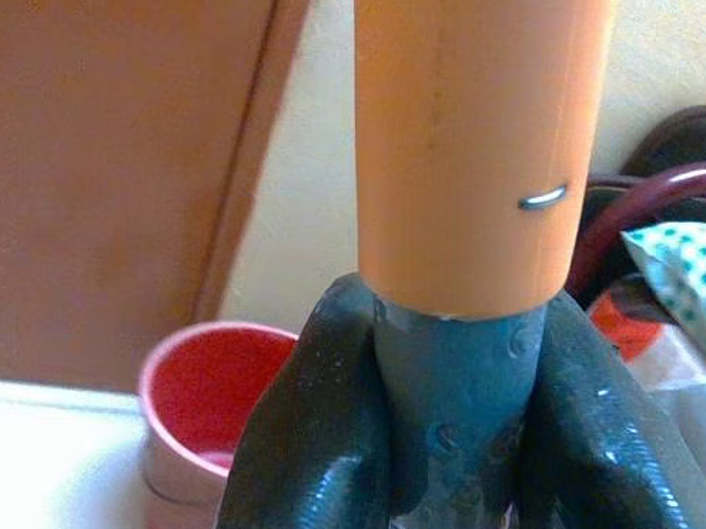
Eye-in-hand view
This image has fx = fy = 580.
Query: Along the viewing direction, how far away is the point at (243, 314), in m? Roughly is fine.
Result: 0.95 meters
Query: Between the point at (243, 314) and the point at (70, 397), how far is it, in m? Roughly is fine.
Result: 0.32 meters
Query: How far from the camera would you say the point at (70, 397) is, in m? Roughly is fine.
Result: 0.98 meters
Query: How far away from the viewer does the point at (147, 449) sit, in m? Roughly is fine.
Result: 0.72 meters
